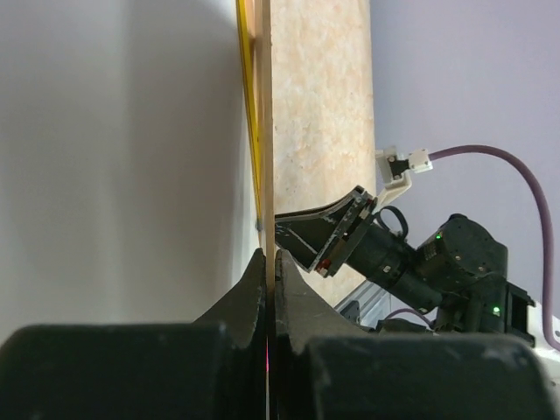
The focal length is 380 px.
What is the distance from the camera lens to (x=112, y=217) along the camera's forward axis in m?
0.296

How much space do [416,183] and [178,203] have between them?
0.618 m

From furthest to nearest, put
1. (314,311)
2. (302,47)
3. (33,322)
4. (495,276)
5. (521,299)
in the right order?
(302,47)
(521,299)
(495,276)
(33,322)
(314,311)

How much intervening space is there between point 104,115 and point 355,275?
0.561 meters

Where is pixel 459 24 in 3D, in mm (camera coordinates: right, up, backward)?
(351, 363, -737)

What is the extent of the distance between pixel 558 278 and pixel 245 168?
2.178ft

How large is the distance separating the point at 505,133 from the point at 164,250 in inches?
27.08

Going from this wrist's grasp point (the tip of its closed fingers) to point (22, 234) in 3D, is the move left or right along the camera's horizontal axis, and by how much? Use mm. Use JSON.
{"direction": "left", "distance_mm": 166}

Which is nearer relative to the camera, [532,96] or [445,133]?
[532,96]

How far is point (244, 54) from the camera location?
16.76 inches

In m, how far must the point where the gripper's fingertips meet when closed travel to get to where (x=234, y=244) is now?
0.281

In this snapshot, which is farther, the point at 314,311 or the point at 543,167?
the point at 543,167

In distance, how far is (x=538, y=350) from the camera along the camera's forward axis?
1.241 ft

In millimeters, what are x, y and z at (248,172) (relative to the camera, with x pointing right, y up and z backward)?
(-37, 44, -444)

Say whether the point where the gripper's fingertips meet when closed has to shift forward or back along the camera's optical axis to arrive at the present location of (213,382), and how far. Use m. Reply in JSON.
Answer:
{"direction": "back", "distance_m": 0.117}

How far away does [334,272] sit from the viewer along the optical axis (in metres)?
0.405

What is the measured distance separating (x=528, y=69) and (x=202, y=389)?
2.792ft

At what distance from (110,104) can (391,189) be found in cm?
27.1

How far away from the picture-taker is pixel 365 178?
0.763 meters

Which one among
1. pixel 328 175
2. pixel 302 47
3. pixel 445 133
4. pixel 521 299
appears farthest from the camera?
pixel 445 133

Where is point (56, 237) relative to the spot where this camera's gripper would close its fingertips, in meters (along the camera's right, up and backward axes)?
(-0.154, 0.000, -0.111)

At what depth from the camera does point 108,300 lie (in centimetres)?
29.6

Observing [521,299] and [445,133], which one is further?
[445,133]

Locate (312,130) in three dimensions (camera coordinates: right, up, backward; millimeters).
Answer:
(49, 120, -572)

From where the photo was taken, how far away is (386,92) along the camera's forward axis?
831 mm

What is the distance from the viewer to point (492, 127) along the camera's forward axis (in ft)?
2.420

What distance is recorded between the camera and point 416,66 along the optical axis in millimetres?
791
